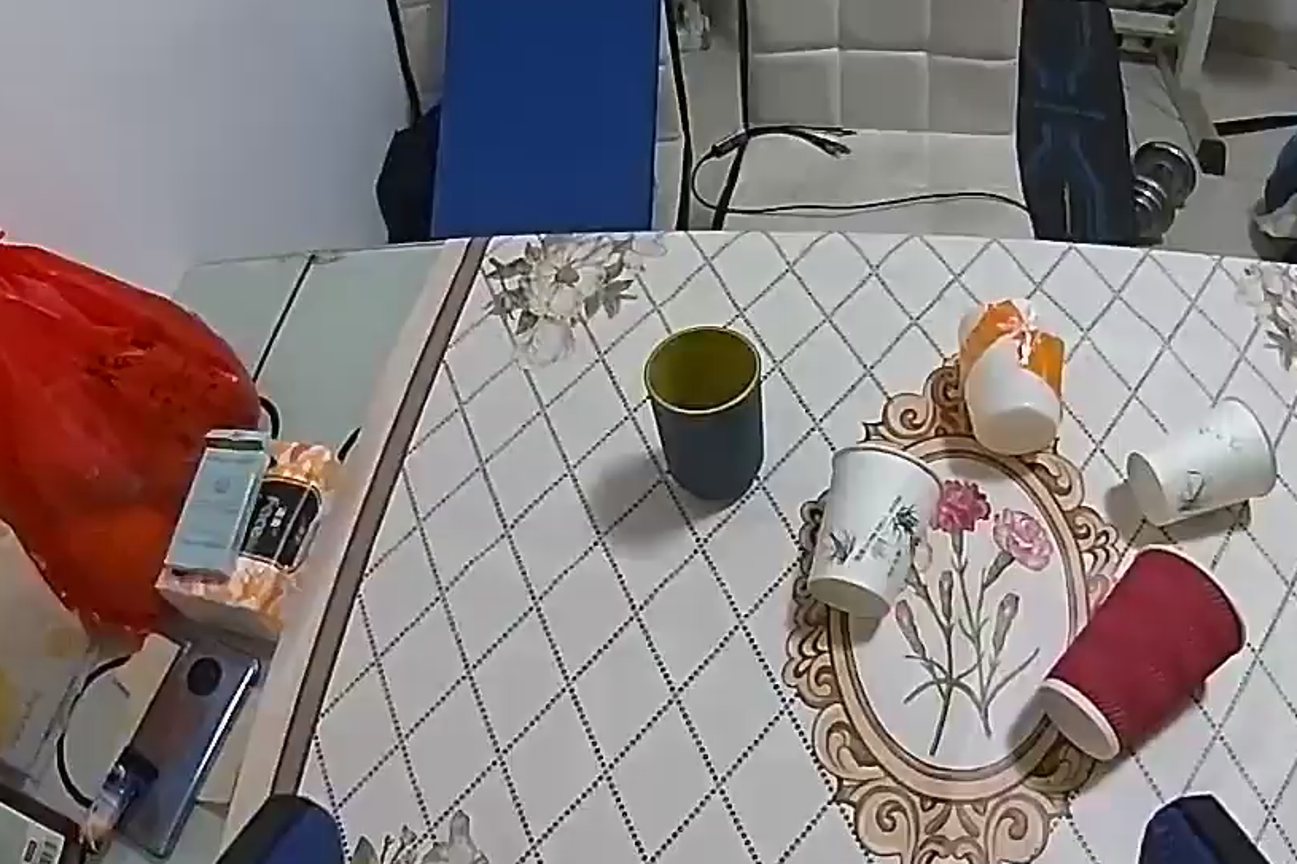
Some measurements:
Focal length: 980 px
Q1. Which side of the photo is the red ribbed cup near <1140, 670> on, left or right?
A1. Right

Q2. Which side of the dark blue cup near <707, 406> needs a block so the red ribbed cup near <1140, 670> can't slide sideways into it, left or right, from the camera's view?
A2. Right

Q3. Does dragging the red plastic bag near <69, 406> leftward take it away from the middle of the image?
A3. Yes

